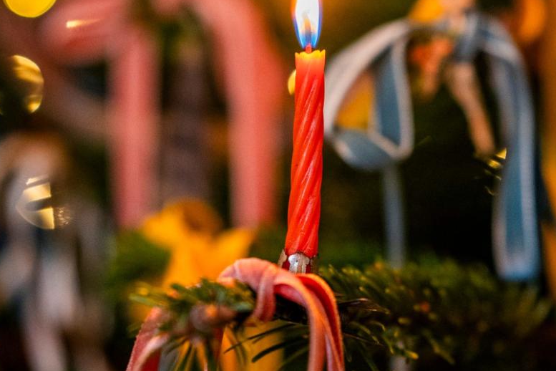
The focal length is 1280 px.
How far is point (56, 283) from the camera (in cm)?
72.0
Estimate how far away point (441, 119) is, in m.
0.64
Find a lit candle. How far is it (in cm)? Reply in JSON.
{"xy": [306, 112], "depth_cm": 39.5}
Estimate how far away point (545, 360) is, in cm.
50.3
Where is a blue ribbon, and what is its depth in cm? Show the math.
Pixel: (400, 126)
Edge pixels: (363, 38), (538, 273)
Apparent span = sqrt((538 - 363)^2 + (273 - 38)^2) = 293 px
Real span: about 11.8 cm
Distance from the camera = focal length * real span / apparent span = 1280 * 11.8 / 293 = 51.5 cm
